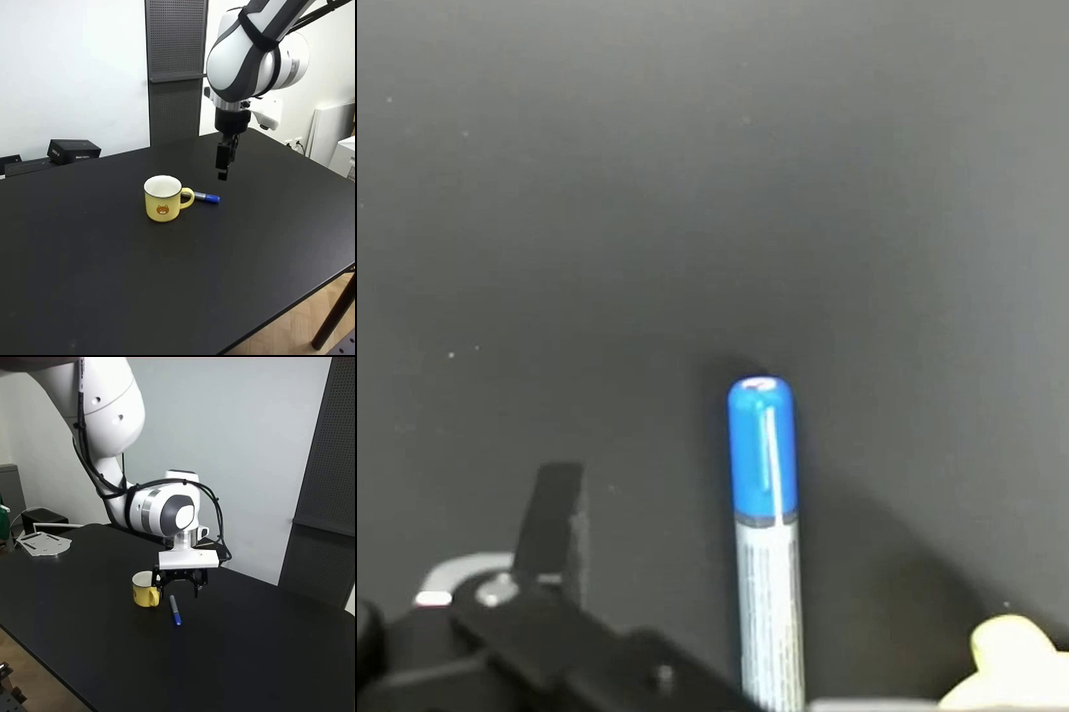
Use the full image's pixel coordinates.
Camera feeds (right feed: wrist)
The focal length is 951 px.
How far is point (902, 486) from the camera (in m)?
0.280
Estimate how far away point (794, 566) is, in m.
0.278
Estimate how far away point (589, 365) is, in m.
0.269
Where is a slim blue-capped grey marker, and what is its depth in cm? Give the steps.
Location: (766, 540)
Edge pixels: (734, 548), (799, 545)
Size in pixels = √((799 − 734)² + (548 − 545)²) = 65 px
Actual size ≈ 1.9 cm
Depth = focal length × actual size ÷ size in pixels = 951 × 1.9 ÷ 65 = 27.8 cm
